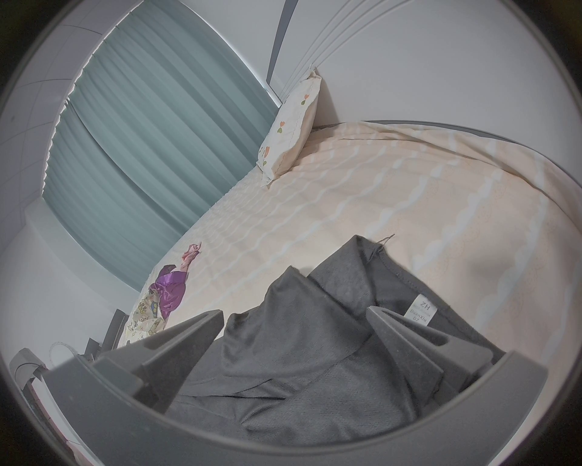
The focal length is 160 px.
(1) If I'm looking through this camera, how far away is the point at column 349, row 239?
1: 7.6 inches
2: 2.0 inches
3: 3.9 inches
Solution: 1: 7.6 inches
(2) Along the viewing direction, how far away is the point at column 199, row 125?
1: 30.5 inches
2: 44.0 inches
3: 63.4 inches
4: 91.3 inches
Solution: 2: 44.0 inches
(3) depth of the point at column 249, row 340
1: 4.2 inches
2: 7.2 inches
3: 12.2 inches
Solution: 2: 7.2 inches
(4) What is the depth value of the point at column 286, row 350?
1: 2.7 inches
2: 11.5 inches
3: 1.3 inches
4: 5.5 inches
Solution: 4: 5.5 inches
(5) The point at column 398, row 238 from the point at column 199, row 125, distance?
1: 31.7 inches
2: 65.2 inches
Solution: 2: 65.2 inches
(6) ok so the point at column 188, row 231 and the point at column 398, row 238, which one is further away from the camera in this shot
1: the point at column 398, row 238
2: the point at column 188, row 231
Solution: 2: the point at column 188, row 231
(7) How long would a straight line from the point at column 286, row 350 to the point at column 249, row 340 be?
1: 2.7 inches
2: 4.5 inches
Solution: 1: 2.7 inches
